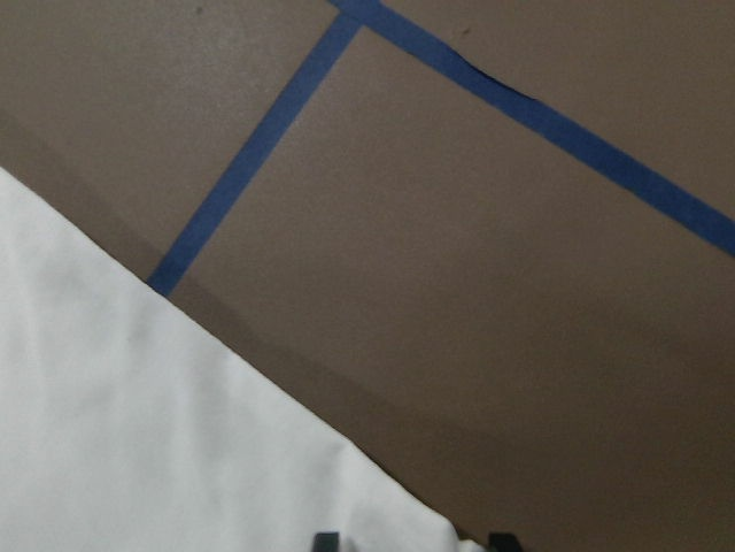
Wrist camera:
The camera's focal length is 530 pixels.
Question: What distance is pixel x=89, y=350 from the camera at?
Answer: about 18.6 centimetres

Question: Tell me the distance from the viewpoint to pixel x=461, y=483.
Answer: about 16.7 centimetres

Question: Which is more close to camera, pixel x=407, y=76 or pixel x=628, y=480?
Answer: pixel x=628, y=480

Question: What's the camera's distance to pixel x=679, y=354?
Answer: about 16.3 centimetres

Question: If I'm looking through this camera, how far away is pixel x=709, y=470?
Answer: about 15.8 centimetres

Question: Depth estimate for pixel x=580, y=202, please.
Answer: about 17.2 centimetres

